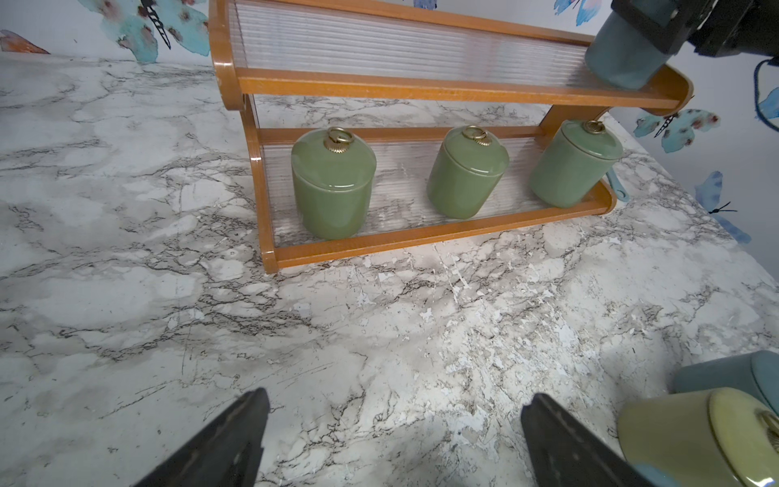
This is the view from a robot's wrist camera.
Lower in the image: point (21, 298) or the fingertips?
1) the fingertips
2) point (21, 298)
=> 1
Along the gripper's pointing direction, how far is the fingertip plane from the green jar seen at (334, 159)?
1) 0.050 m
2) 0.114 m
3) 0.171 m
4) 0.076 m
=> 3
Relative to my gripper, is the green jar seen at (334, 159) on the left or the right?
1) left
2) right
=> 1
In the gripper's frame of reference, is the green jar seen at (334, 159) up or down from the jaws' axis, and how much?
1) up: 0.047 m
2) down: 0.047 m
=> 1
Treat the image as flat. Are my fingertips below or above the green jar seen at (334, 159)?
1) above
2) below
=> 2
